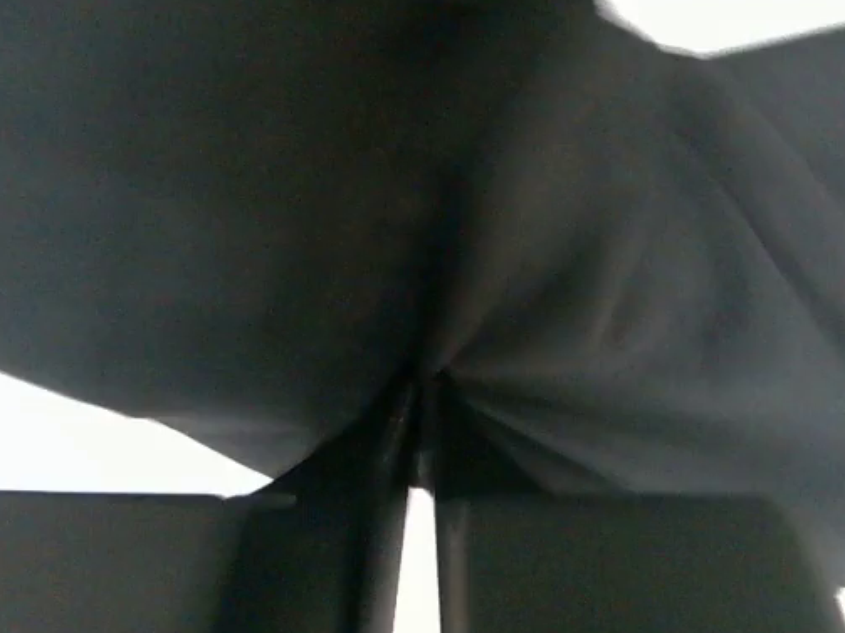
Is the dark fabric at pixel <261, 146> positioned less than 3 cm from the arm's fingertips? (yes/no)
No

